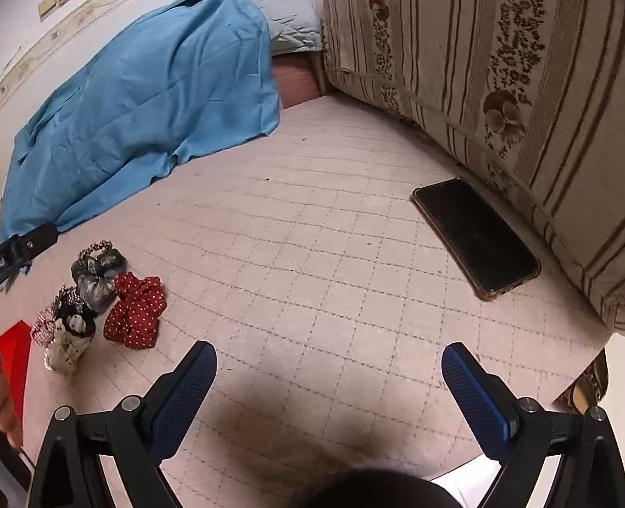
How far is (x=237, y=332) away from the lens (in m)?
0.251

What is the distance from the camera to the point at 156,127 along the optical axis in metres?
0.495

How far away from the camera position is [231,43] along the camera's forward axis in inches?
17.80

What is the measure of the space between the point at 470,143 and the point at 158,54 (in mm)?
603

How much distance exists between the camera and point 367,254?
279mm

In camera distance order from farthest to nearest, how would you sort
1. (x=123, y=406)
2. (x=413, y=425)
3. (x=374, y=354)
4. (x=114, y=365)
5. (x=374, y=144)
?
(x=374, y=144)
(x=114, y=365)
(x=374, y=354)
(x=413, y=425)
(x=123, y=406)

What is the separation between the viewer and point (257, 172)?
1.394ft

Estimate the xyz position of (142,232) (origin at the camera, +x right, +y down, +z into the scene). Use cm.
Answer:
(-28.0, -3.6, 40.3)

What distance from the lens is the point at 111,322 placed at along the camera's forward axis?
0.852 feet

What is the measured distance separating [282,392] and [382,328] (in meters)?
0.098

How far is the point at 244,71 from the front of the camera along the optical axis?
19.46 inches

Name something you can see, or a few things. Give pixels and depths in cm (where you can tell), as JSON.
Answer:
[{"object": "black phone", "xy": [477, 236], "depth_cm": 25.1}, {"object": "striped cushion", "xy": [541, 84]}]

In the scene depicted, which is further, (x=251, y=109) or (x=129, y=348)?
(x=251, y=109)

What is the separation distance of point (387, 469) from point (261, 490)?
0.098m

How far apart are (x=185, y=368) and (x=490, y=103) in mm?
322

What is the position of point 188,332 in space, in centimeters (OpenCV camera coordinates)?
(-12.9, 8.0, 26.3)

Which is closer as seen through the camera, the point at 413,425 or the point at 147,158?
the point at 413,425

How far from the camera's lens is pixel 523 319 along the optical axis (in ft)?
0.639
